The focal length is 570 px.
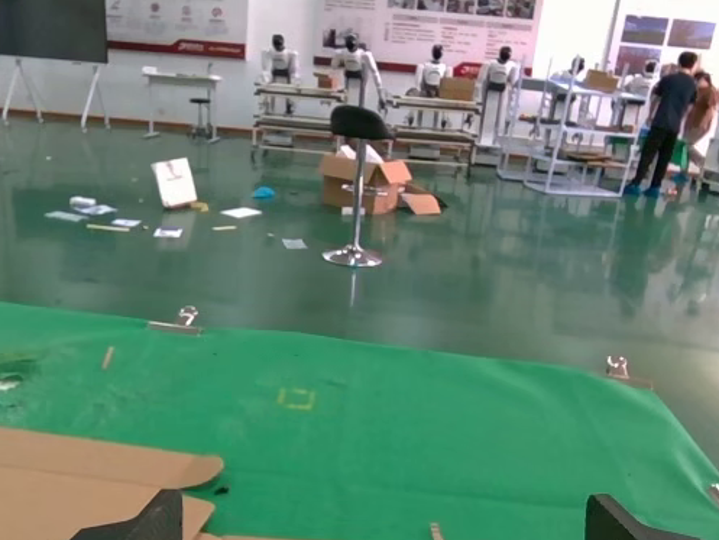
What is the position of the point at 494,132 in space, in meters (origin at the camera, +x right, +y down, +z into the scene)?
(1.014, -1.038, 4.280)

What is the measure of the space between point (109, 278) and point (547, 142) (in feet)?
10.488

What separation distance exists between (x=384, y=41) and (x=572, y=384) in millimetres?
3889

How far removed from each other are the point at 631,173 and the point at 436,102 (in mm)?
1520

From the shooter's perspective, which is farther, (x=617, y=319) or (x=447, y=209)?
(x=447, y=209)

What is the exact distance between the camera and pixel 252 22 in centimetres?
419.5

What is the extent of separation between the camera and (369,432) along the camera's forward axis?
582mm

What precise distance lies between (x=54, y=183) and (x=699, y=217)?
424.0 centimetres

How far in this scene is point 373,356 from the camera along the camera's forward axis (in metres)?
0.739

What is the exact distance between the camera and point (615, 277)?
2.775 m

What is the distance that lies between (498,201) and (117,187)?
254.6cm

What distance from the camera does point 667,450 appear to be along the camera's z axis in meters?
0.591

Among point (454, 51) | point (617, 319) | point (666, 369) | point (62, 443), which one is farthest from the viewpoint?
point (454, 51)

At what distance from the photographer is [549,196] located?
408.1 centimetres

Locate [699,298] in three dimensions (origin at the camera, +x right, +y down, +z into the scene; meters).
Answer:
(1.547, 0.132, 2.586)

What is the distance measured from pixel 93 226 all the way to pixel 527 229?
2469 millimetres

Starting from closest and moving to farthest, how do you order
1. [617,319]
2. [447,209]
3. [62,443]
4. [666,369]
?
[62,443], [666,369], [617,319], [447,209]

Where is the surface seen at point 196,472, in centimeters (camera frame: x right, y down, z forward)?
(-14.3, 17.7, 49.3)

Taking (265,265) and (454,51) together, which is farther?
(454,51)

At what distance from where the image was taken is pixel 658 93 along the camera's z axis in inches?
148.81

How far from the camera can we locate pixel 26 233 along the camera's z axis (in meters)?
2.859

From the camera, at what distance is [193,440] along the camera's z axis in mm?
543

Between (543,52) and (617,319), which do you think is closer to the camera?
(617,319)
